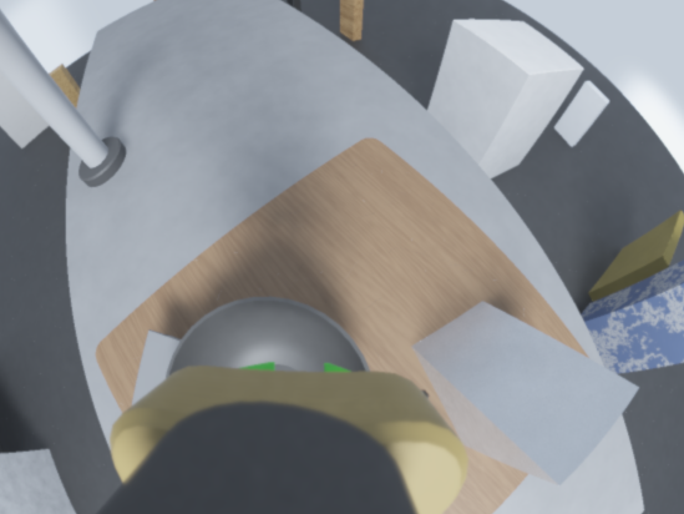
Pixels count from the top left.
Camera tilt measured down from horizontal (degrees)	68
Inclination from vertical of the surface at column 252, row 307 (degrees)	11
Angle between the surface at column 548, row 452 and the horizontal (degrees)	51
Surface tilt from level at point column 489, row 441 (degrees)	90
